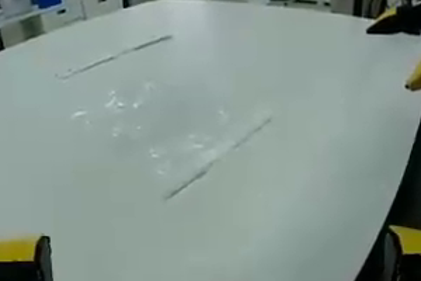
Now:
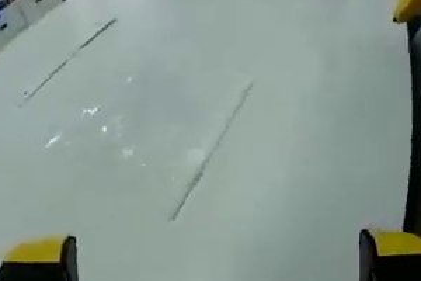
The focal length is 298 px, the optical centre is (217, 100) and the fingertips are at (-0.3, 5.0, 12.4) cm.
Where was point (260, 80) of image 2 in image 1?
[280, 118]
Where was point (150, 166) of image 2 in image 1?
[158, 159]
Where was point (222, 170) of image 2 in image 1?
[223, 177]
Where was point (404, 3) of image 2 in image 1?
[418, 73]
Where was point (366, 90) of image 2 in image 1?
[367, 148]
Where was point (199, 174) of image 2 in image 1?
[201, 173]
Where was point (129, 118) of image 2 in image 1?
[153, 117]
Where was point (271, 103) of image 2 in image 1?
[280, 139]
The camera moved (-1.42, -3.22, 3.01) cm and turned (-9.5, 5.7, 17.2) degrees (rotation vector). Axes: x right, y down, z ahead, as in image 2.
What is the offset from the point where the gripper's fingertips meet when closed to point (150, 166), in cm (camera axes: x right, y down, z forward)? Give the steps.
Match in image 1: (158, 159)
Lens distortion: small
With the camera's turn undone = (158, 159) rotated by (9.5, -5.7, -17.2) degrees = (142, 129)
Parallax in y = 129 - 166 = -37 px
Pixels from centre = 129 - 100 = 29 px
Depth = (focal length × move down - pixels from centre × move ahead) / parallax = (298 × (-3.22) - 29 × 3.01) / (-37) = (-959.56 - 87.29) / (-37) = -1046.85 / (-37) = 28.3 cm
Right of the camera ≈ -6.5 cm
Down from the camera ≈ 6.5 cm
From the fingertips = (right, down, depth) - fingertips = (-6.5, 6.5, 28.3) - (-0.3, 5.0, 12.4) = (-6.2, 1.5, 15.9) cm
Between the fingers? no
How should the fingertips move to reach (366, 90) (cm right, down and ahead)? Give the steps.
Match in image 1: (367, 148)
Lens distortion: too large to triangulate
Depth by eye ≈ 26.9 cm
Right of the camera ≈ 14.9 cm
Down from the camera ≈ -0.9 cm
From the fingertips = (right, down, depth) - fingertips = (14.9, -0.9, 26.9) - (-0.3, 5.0, 12.4) = (15.2, -5.9, 14.5) cm
Between the fingers? no
